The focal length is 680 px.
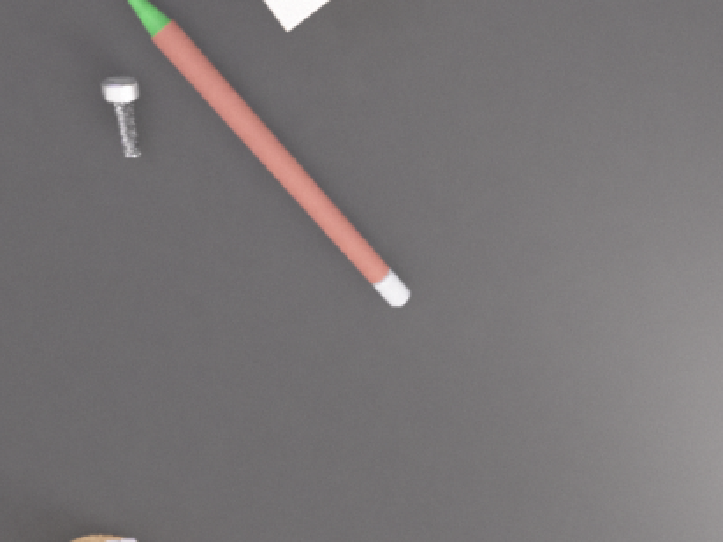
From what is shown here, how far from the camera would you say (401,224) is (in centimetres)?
22.0

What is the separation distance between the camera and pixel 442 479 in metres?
0.287

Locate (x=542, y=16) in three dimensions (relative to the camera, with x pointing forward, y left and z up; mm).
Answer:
(183, -49, 69)

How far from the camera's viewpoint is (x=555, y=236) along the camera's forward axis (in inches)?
8.66

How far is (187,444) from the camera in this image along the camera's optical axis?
0.921 feet

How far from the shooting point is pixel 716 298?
0.757ft

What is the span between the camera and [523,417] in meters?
0.266

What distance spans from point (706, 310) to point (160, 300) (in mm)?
192

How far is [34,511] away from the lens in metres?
0.309

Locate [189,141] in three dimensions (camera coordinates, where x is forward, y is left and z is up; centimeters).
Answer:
(20.7, 5.2, 3.9)

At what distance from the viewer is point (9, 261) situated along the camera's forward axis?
0.234 metres

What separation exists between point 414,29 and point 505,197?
6.0 centimetres

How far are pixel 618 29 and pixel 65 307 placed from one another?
0.201 meters

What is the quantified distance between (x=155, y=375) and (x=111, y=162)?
0.288 feet
